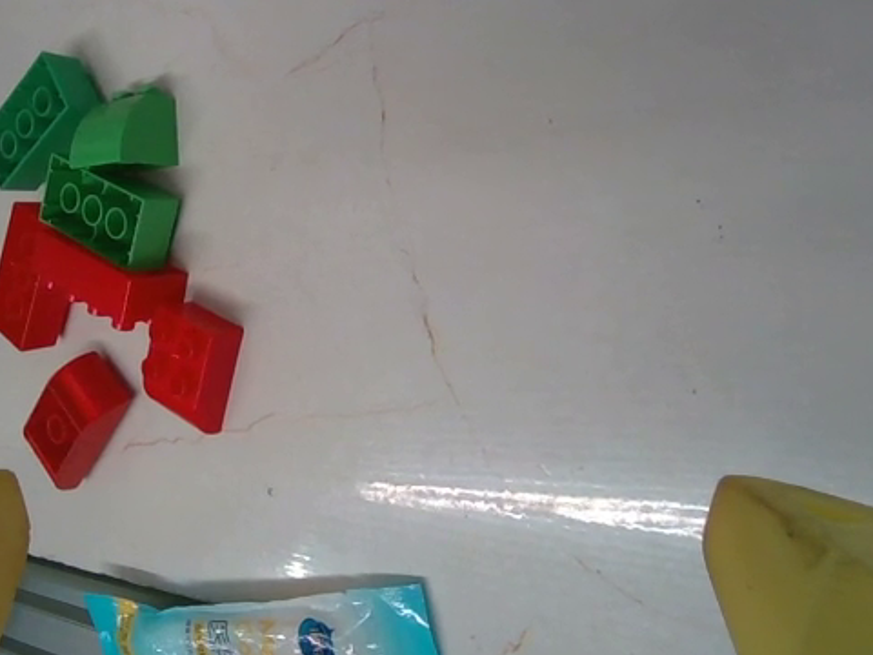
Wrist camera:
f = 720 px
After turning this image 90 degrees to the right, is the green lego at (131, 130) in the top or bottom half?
top
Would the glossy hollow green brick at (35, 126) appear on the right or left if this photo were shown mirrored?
right
